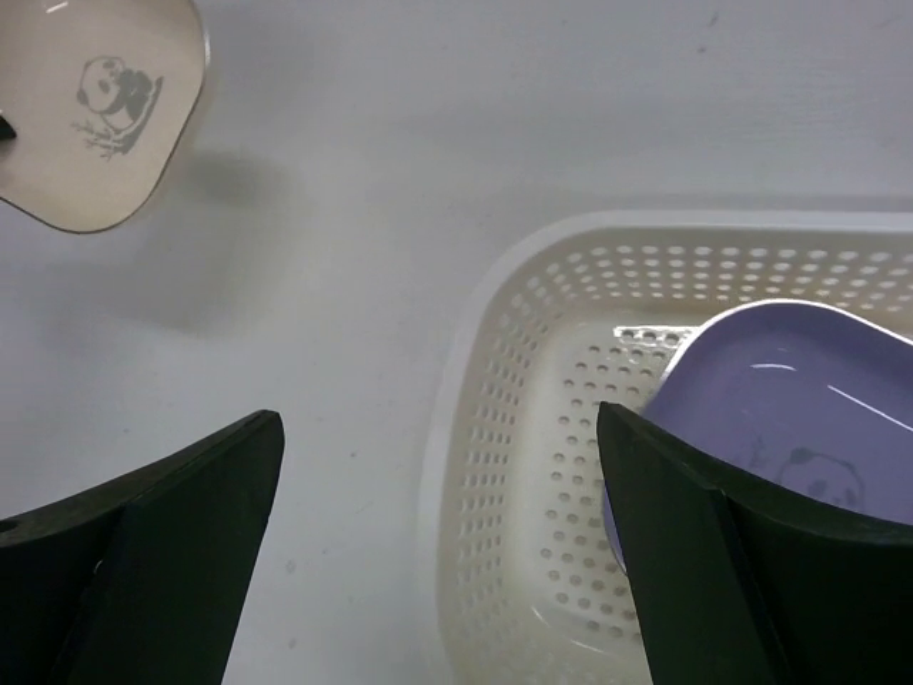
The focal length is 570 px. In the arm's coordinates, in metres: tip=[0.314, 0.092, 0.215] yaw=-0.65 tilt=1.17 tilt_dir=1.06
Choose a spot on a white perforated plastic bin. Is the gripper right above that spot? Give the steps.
White perforated plastic bin: at (575, 321)
Spot straight below the gripper: (552, 463)
Offset right in the image ≈ 0.019 m
Offset up in the image ≈ 0.077 m
Image right, in the arm's axes = (cos(yaw), sin(yaw)) = (cos(-0.65), sin(-0.65)) = (0.796, -0.605)
Image up, in the arm's axes = (-sin(yaw), cos(yaw)) = (0.605, 0.796)
Move = offset right * image right + offset up * image up = 0.019 * (0.796, -0.605) + 0.077 * (0.605, 0.796) = (0.062, 0.050) m
Target = tip + move = (0.314, 0.092) + (0.062, 0.050) = (0.376, 0.142) m
Distance to move = sqrt(0.062^2 + 0.050^2) = 0.080 m
Lined up (within 0.02 m)? 0.080 >= 0.02, so no
